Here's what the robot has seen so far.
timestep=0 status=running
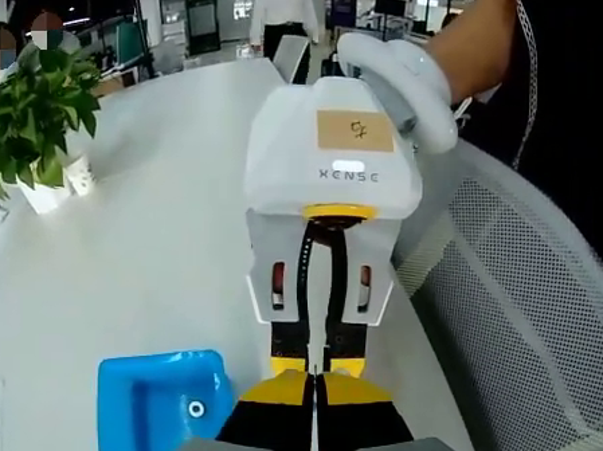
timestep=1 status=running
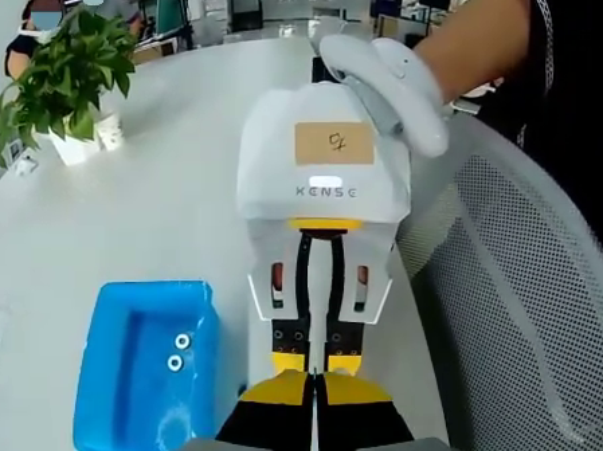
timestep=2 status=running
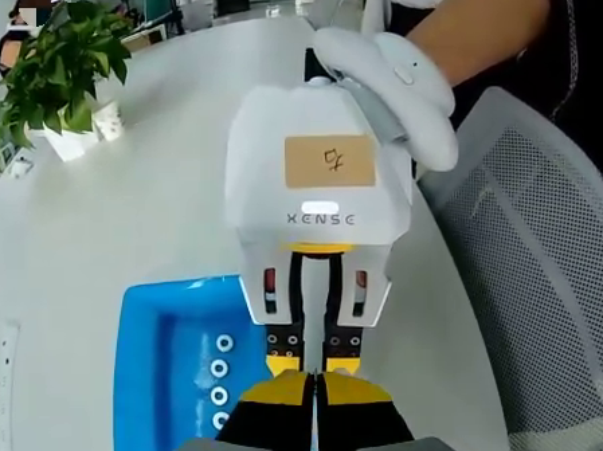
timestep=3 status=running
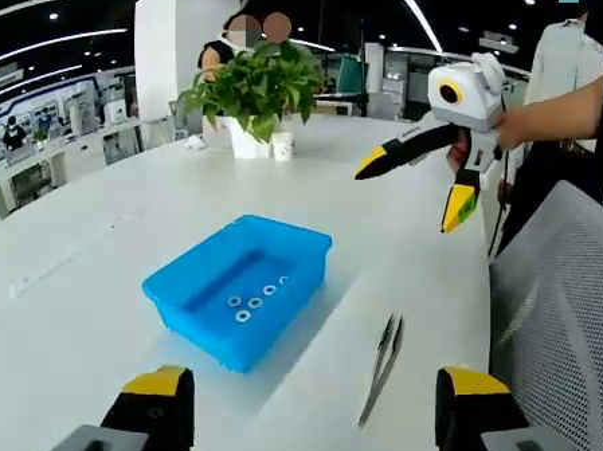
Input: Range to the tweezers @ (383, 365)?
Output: 21.3 cm.
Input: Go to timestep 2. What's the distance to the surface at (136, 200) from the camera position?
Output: 35.1 cm.
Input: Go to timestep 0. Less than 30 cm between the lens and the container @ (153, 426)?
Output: Yes.
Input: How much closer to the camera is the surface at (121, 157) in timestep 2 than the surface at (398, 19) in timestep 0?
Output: 351.2 cm.
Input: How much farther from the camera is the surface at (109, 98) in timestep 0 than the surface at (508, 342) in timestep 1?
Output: 95.4 cm.
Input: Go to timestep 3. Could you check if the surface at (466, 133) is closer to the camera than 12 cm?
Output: No.
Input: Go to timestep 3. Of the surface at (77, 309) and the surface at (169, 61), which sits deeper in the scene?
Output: The surface at (169, 61).
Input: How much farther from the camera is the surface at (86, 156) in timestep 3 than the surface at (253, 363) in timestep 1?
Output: 181.8 cm.
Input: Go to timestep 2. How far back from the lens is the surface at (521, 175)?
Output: 22.4 cm.
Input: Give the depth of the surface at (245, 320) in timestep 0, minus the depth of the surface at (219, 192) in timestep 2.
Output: -6.9 cm.
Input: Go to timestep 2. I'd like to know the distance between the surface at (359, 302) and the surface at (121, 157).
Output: 48.5 cm.
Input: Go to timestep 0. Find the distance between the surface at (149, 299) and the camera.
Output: 29.2 cm.
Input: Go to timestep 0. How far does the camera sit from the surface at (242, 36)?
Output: 453.0 cm.
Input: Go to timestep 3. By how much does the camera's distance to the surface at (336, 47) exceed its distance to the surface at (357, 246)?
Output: 122.6 cm.
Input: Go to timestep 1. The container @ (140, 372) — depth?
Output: 21.2 cm.
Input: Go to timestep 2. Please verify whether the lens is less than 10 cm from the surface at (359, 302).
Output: No.
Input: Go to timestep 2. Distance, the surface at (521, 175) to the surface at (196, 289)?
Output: 32.4 cm.
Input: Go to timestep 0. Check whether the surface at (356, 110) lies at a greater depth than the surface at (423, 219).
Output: No.
